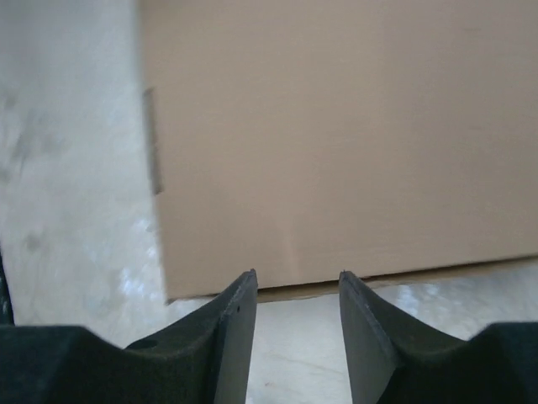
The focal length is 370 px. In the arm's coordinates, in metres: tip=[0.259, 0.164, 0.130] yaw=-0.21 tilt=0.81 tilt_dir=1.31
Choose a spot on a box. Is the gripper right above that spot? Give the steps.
Box: at (366, 130)
Where the gripper would land: (294, 253)
Offset right in the picture ≈ 0.041 m
Offset up in the picture ≈ 0.070 m
Picture right, in the arm's axes = (cos(yaw), sin(yaw)) = (cos(-0.21), sin(-0.21)) = (0.978, -0.208)
Picture up, in the arm's axes = (-sin(yaw), cos(yaw)) = (0.208, 0.978)
Move = offset right · picture right + offset up · picture up = 0.041 · (0.978, -0.208) + 0.070 · (0.208, 0.978) = (0.055, 0.060) m
Goal = tip + move = (0.259, 0.164) + (0.055, 0.060) = (0.314, 0.224) m
Distance to move = √(0.055² + 0.060²) = 0.081 m
Lined up (within 0.02 m)? 0.081 ≥ 0.02, so no
